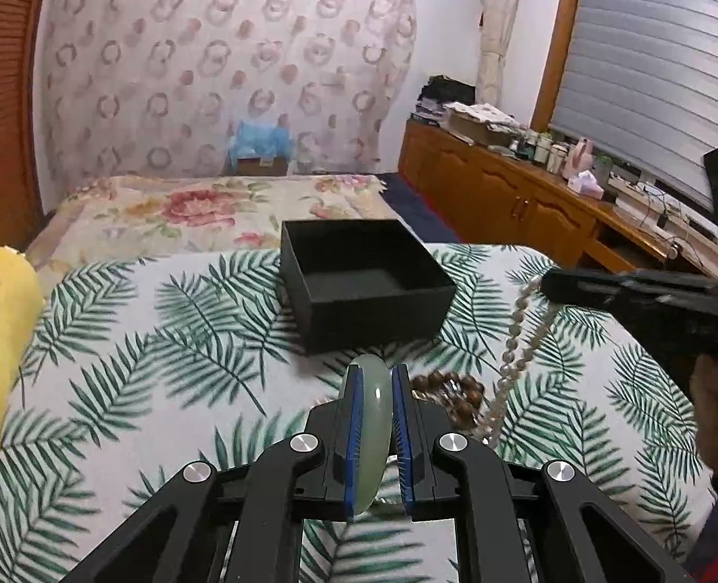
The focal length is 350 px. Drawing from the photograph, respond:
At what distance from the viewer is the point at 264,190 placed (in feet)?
4.13

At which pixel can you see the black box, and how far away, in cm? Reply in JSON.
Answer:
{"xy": [365, 280], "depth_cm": 36.7}

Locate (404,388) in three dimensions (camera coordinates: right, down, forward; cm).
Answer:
(1.4, 3.0, 10.5)

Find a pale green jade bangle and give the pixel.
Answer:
(373,402)

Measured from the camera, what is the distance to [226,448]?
0.642 feet

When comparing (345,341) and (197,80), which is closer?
(345,341)

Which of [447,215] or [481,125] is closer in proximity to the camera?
[481,125]

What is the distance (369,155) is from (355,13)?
972 millimetres

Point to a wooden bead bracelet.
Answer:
(450,393)

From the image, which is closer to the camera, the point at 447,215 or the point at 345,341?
the point at 345,341

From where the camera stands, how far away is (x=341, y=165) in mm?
2177

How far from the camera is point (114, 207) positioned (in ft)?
3.13

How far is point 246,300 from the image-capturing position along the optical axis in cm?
31.4

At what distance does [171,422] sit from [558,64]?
7.504 ft

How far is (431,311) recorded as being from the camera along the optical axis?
291mm

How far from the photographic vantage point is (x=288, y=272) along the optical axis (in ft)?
1.02

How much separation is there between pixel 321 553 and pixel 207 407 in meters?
0.12

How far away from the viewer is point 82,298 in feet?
0.88

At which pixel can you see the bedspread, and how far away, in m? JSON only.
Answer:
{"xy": [153, 357], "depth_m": 0.240}

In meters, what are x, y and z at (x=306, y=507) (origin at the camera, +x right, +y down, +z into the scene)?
(-0.012, 0.048, 0.066)

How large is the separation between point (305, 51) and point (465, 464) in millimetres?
2197
